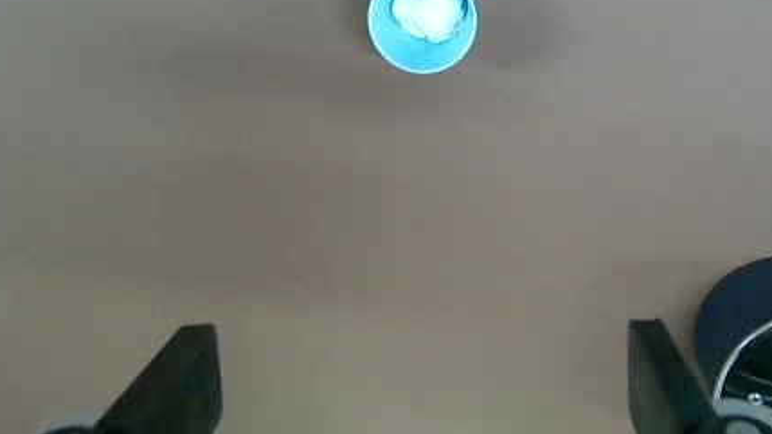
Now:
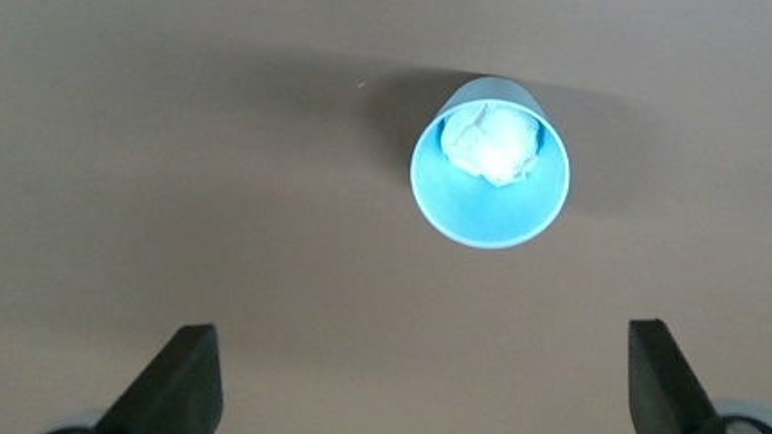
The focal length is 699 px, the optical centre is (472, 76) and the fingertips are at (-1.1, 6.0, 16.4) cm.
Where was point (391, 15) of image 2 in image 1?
out of view
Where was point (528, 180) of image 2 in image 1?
[457, 37]
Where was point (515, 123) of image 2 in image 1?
out of view
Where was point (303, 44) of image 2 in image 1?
out of view
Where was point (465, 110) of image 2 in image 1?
out of view
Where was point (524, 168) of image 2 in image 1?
[454, 29]
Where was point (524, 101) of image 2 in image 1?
out of view
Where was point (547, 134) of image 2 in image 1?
[468, 1]
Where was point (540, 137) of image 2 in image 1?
[464, 6]
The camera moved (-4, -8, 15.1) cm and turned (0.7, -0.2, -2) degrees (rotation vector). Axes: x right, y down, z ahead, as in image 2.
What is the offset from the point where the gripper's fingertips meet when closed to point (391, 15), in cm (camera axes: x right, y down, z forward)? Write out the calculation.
Same point in image 1: out of view, so can't triangulate
Depth by eye ≈ 39.7 cm
Right of the camera = (x − centre x) × depth / focal length = (391 − 472) × 39.7 / 699 = -4.6 cm
Down from the camera = (y − centre y) × depth / focal length = (15 − 76) × 39.7 / 699 = -3.5 cm
Offset = (right, down, depth) − fingertips = (-4.6, -3.5, 39.7) − (-1.1, 6.0, 16.4) = (-3.5, -9.5, 23.3) cm
Is that point where the fingertips would close? no
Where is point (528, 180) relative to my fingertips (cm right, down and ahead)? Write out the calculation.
Same point in image 1: (457, 37)
Lens distortion: small
Corrected for the turn = (457, 37) rotated by (-0.7, 0.2, 2) degrees = (461, 45)
Parallax in y = 45 − 180 = -135 px
Pixels from centre = 45 − 76 = -31 px
Depth = (focal length × move down − pixels from centre × move ahead) / parallax = (699 × (-8) − (-31) × 15.1) / (-135) = (-5592 − (-468.1)) / (-135) = -5123.9 / (-135) = 38.0 cm
Right of the camera = (x − centre x) × depth / focal length = (528 − 472) × 38.0 / 699 = 3.0 cm
Down from the camera = (y − centre y) × depth / focal length = (180 − 76) × 38.0 / 699 = 5.7 cm
Offset = (right, down, depth) − fingertips = (3.0, 5.7, 38.0) − (-1.1, 6.0, 16.4) = (4.1, -0.3, 21.6) cm
Is that point where the fingertips would close? no
